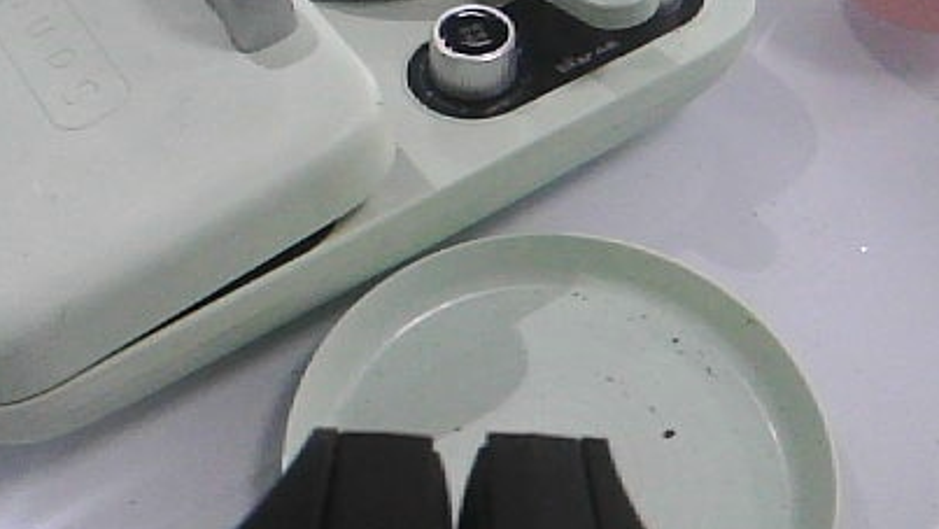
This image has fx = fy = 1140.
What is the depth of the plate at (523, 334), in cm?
38.9
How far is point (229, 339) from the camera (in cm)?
38.9
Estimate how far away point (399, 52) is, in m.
0.446
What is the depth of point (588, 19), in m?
0.415
